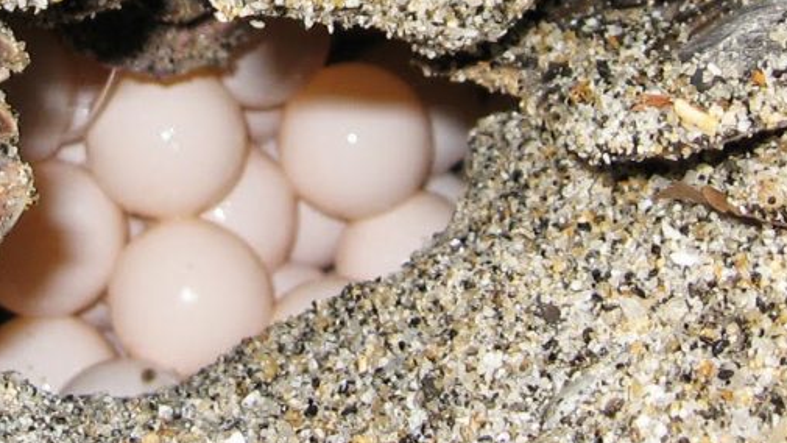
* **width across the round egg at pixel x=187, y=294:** 3.8 cm.
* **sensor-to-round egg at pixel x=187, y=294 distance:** 51.8 cm.
